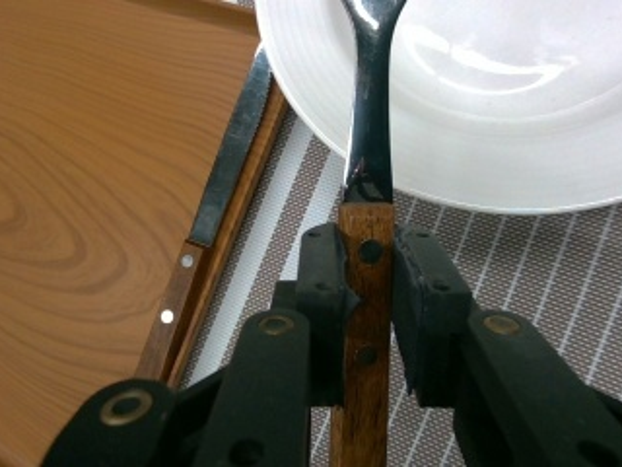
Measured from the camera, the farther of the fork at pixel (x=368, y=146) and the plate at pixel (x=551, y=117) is the plate.
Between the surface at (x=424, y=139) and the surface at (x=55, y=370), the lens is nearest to the surface at (x=424, y=139).
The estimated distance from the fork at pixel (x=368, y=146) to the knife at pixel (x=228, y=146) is 5 inches.
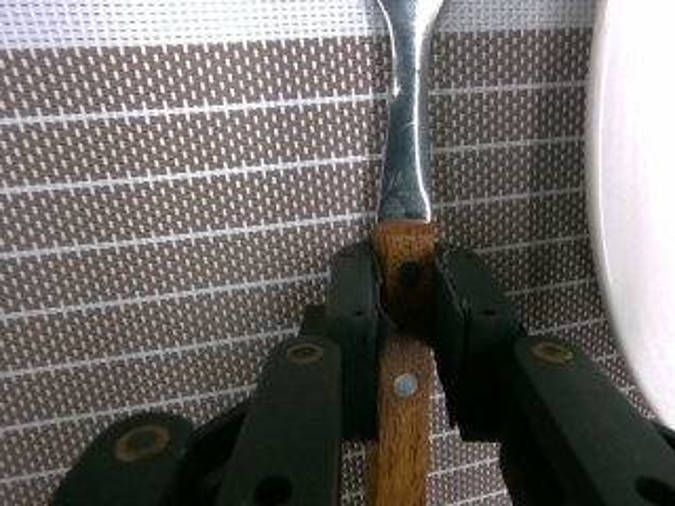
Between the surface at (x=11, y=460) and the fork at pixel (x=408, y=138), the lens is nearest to the fork at pixel (x=408, y=138).
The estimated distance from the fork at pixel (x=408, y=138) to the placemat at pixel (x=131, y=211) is 2 inches.
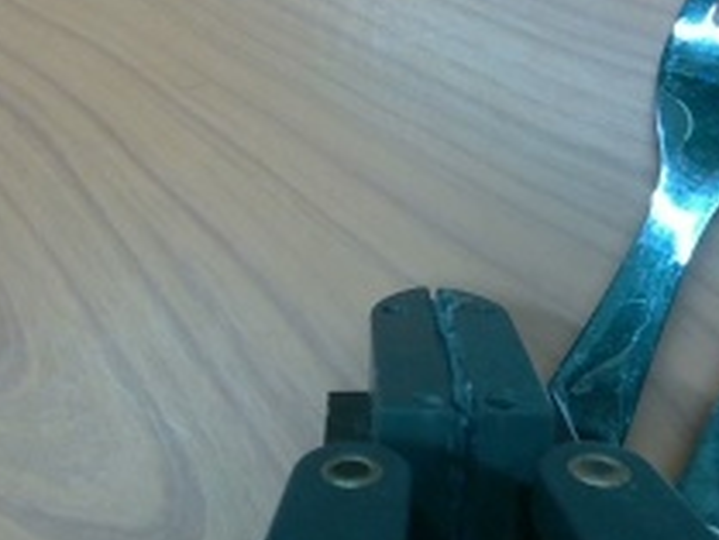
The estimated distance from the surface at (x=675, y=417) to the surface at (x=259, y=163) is 3 inches.
